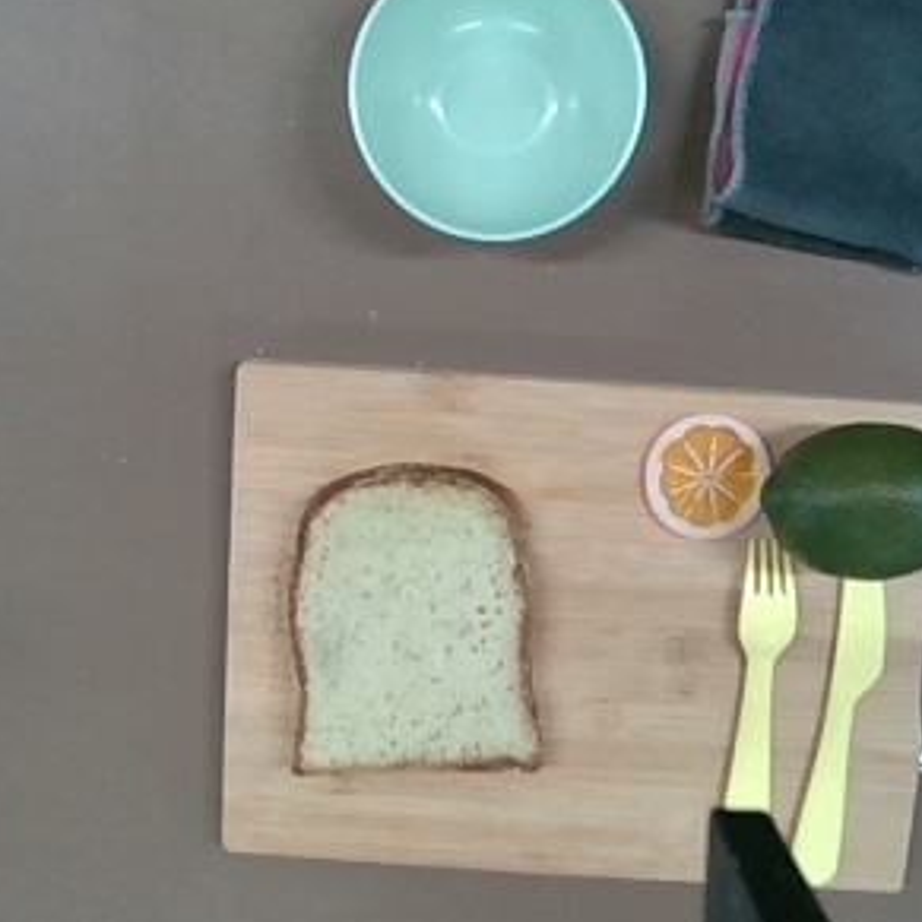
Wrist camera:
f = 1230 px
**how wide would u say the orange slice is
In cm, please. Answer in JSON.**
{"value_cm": 5.4}

